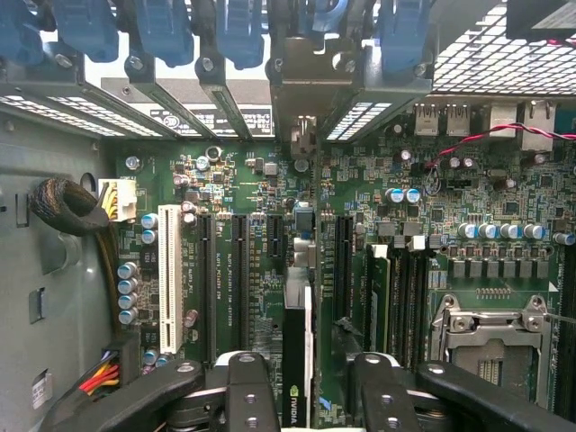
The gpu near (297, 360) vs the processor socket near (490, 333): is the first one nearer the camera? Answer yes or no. Yes
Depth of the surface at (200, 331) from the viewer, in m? 0.216 m
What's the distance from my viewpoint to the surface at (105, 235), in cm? 20.1 cm
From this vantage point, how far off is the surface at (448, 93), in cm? 17.4 cm
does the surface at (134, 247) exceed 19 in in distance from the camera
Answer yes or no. No
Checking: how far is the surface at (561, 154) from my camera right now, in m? 0.214 m
